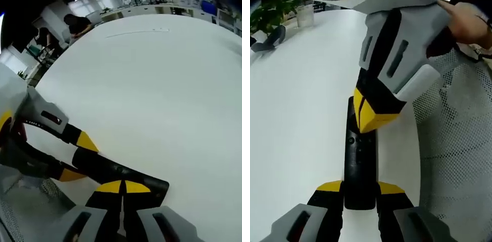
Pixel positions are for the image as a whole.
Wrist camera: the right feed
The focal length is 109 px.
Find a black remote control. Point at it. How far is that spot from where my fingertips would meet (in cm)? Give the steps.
Where the fingertips would meet: pixel (358, 169), depth ≈ 12.4 cm
Black remote control: pixel (359, 168), depth ≈ 11.8 cm
Ahead = object depth - fingertip depth = 11.8 - 12.4 = -0.6 cm
Right of the fingertips ≈ 0.1 cm
Down from the fingertips ≈ -0.4 cm
Straight-line distance = sqrt(ahead^2 + right^2 + down^2) = sqrt((-0.6)^2 + 0.1^2 + (-0.4)^2) = 0.7 cm
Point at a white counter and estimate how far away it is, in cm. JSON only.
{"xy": [283, 129], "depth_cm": 14.0}
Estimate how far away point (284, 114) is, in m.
0.15
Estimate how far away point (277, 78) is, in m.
0.18
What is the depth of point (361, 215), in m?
0.11
